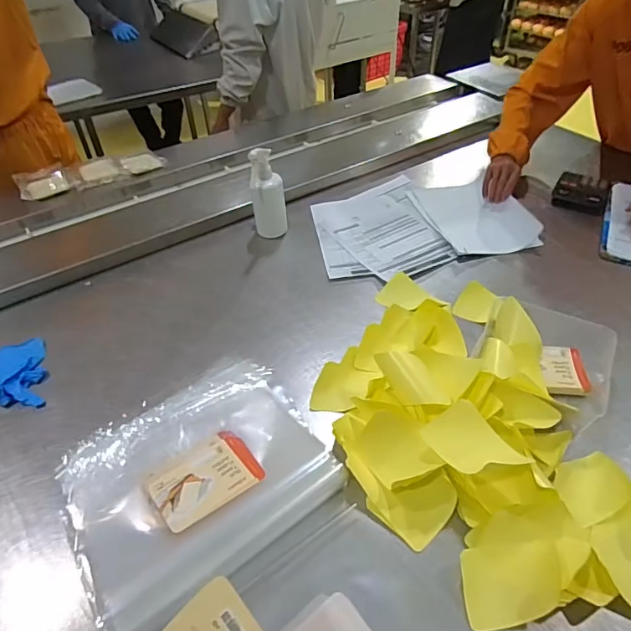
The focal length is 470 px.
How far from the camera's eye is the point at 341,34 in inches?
90.24

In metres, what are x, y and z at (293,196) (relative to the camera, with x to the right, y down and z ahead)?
(-0.057, -0.307, 1.209)

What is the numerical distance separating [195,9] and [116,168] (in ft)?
5.376

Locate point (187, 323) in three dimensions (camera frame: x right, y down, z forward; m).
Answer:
(-0.251, 0.016, 0.917)

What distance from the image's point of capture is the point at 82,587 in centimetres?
56.5

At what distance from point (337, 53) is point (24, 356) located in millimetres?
2106

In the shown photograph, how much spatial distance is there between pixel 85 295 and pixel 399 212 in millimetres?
719

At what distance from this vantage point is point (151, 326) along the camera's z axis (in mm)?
913

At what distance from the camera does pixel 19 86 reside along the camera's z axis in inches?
52.25

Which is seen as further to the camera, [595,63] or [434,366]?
[595,63]

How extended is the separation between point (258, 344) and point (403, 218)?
1.590 feet

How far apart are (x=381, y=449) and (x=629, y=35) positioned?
1.100 metres

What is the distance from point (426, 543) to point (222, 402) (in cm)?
34.8

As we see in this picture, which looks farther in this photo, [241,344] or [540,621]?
[241,344]

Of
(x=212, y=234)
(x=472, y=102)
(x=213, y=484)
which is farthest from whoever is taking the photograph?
(x=472, y=102)

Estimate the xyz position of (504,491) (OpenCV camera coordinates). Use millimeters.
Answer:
(248, 232, 618)

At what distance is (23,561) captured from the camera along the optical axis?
592 mm

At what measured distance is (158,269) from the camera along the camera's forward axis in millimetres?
1038

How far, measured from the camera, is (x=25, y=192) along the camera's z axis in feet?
3.709

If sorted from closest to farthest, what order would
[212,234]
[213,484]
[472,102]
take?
[213,484], [212,234], [472,102]

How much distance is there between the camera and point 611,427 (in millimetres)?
709

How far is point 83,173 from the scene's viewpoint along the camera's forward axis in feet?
3.827

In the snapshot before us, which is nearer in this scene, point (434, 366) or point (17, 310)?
point (434, 366)
